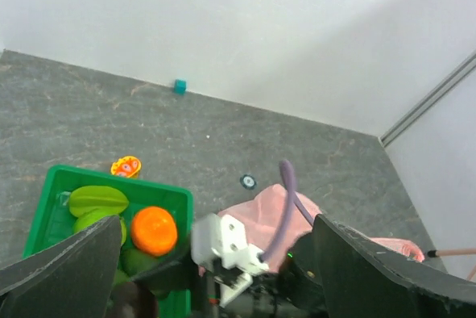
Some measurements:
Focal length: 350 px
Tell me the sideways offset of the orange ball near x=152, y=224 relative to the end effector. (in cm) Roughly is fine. 11 centimeters left
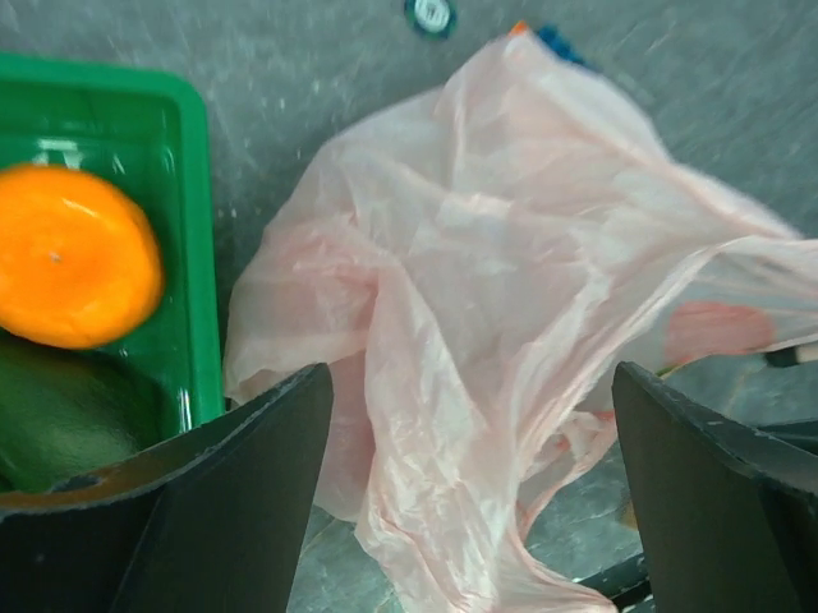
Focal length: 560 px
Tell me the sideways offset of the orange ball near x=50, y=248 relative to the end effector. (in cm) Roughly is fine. 18 centimeters left
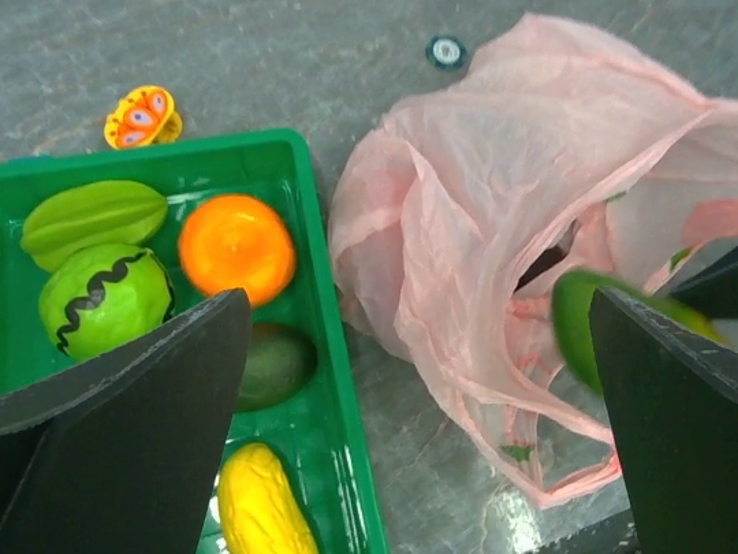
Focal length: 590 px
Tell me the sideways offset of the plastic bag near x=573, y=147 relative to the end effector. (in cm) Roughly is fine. 10 centimeters right
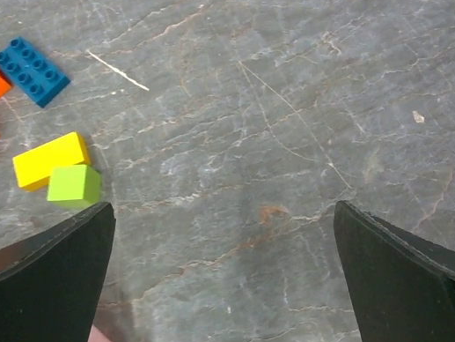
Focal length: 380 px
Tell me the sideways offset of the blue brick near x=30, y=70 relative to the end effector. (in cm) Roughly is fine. 16 centimeters left
